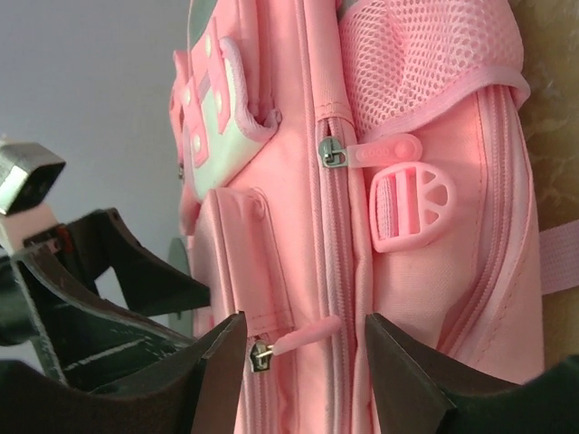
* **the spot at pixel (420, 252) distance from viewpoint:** 5.8 inches
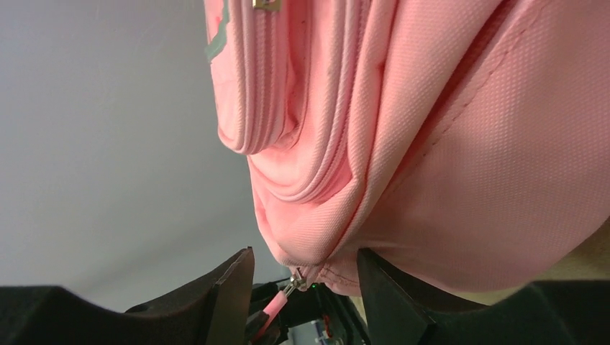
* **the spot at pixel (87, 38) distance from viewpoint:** 19.2 inches
